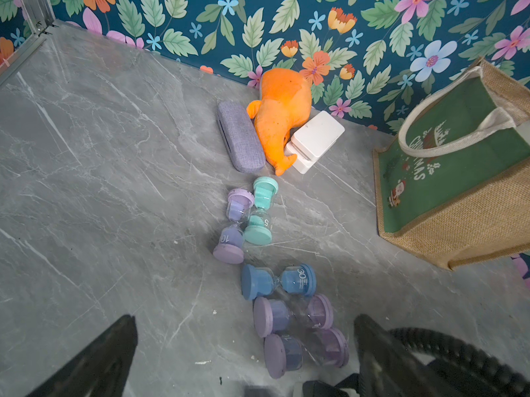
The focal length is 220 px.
the orange plush whale at (280, 110) distance from fingertips	400mm
axial distance tip to the white box at (317, 137)	388mm
the white box at (317, 137) side-to-side offset	137mm to the right
